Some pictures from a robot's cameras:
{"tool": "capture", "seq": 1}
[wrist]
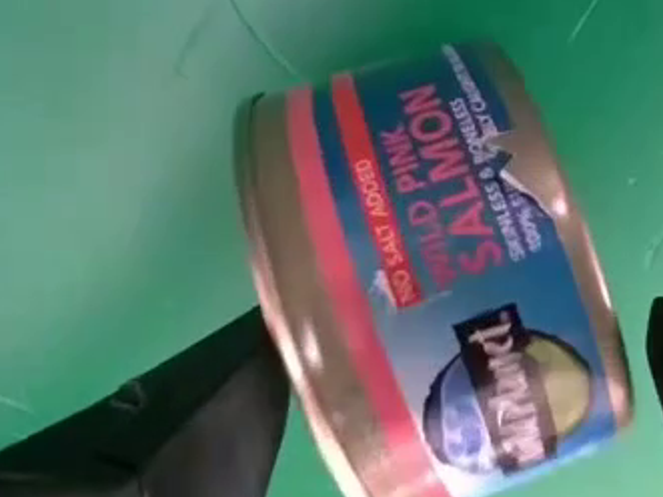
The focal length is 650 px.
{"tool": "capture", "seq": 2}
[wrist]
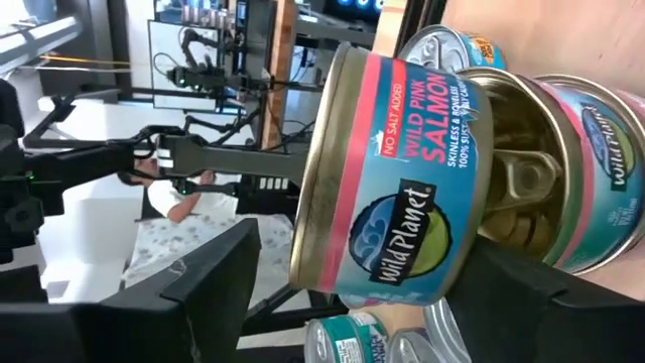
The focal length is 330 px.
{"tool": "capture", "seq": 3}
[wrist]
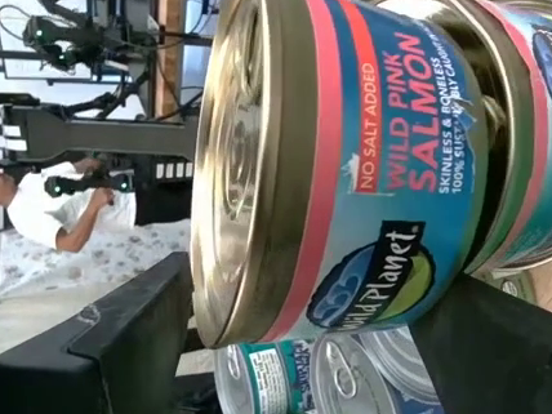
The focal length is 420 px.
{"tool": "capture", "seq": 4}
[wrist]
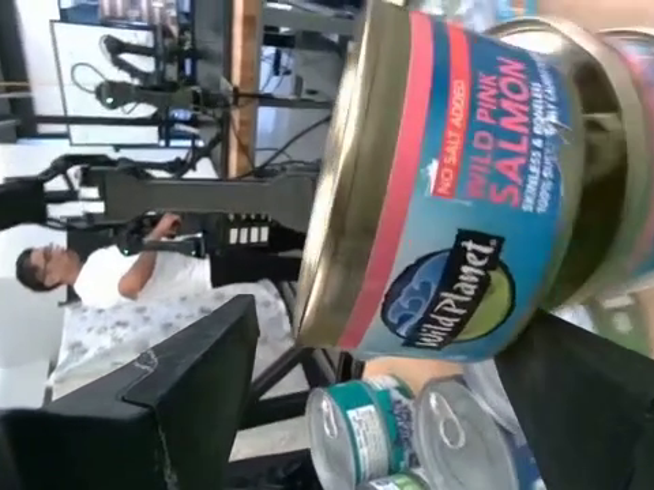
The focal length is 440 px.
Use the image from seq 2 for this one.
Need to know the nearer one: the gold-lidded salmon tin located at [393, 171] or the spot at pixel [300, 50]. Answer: the gold-lidded salmon tin located at [393, 171]
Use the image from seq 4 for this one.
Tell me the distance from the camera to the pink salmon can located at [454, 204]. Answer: 7.6 cm
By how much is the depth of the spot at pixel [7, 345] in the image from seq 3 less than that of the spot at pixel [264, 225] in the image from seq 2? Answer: 92.7 cm
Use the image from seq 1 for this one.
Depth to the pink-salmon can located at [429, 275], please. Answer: 8.6 cm
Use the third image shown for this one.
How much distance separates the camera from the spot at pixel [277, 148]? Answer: 6.4 cm
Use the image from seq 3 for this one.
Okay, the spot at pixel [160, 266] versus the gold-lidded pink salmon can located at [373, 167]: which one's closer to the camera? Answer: the gold-lidded pink salmon can located at [373, 167]
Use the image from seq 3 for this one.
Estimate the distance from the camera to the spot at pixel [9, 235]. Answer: 334.9 cm
